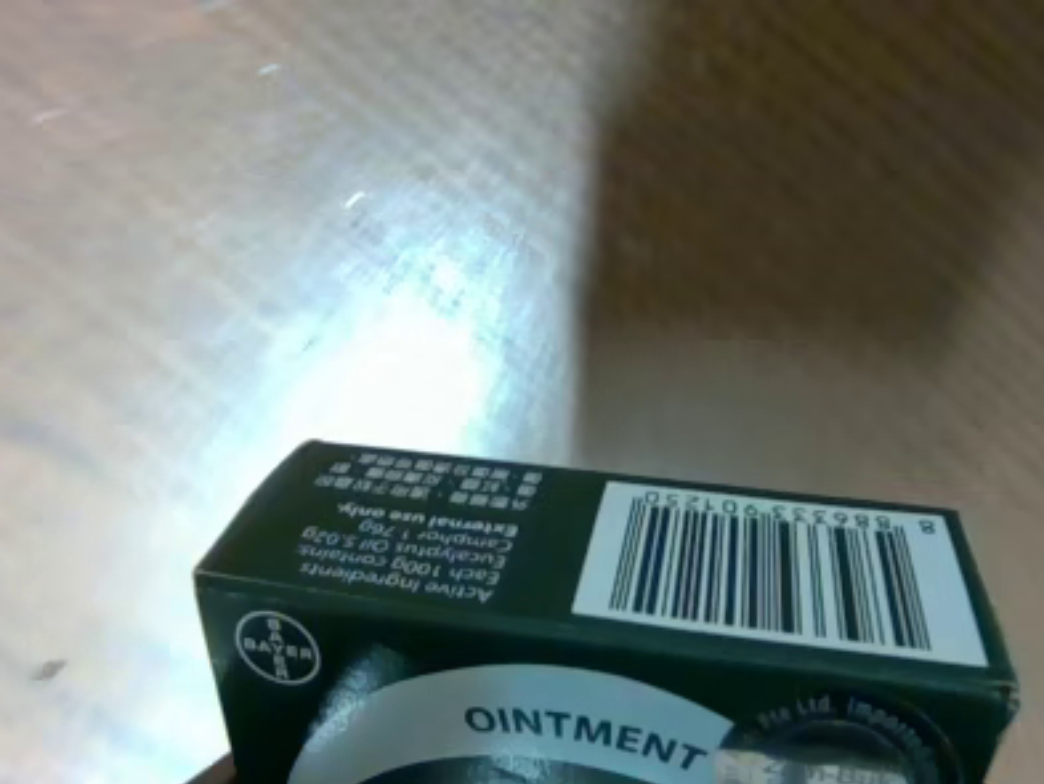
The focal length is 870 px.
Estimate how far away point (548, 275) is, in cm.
14.7
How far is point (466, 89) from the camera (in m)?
0.135
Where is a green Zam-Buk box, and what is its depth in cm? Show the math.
Position in the image: (620, 702)
Edge pixels: (221, 700), (1016, 700)
Apparent span = 1016 − 221 = 795 px
Actual span ≈ 6.1 cm
Distance from the camera = focal length × actual span / apparent span = 870 × 6.1 / 795 = 6.7 cm
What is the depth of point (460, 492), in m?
0.075
